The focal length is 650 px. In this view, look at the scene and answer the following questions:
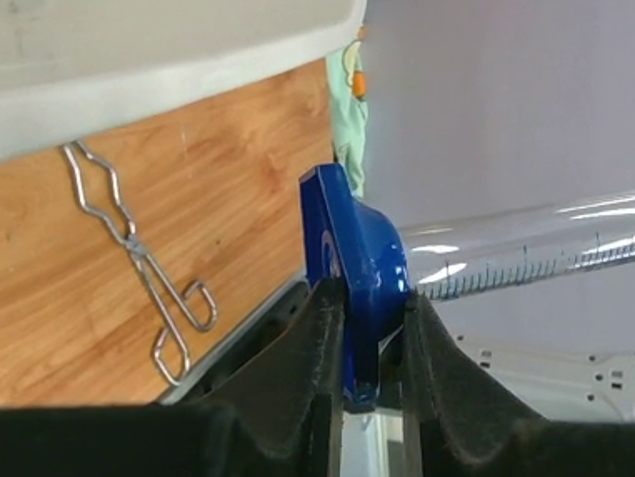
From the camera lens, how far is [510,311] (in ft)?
2.806

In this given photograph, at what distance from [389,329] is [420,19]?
2.327 ft

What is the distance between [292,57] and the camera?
0.252 m

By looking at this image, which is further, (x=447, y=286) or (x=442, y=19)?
(x=442, y=19)

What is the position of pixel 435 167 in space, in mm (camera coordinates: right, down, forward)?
(154, -92, 835)

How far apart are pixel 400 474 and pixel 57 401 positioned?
756 mm

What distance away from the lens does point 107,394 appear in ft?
1.441

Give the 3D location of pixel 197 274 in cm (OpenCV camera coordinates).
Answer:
(-9.4, 2.8, 52.8)

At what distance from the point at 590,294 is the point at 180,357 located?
53.5 cm

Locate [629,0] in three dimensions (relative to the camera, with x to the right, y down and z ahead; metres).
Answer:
(0.340, -0.260, 0.671)

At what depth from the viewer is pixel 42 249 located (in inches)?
15.04

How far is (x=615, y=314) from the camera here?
2.613 ft

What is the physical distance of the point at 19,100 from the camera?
0.446ft

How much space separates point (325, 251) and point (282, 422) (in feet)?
0.248

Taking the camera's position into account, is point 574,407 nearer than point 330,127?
Yes

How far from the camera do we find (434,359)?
9.7 cm

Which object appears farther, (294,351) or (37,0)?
(37,0)

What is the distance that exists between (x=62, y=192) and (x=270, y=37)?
0.679 feet

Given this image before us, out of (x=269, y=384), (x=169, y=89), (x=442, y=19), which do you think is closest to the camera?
(x=269, y=384)

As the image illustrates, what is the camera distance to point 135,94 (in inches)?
6.64

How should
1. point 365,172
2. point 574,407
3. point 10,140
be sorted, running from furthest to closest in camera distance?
point 365,172 > point 574,407 > point 10,140

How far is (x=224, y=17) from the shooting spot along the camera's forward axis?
0.333m

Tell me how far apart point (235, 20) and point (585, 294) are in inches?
25.08
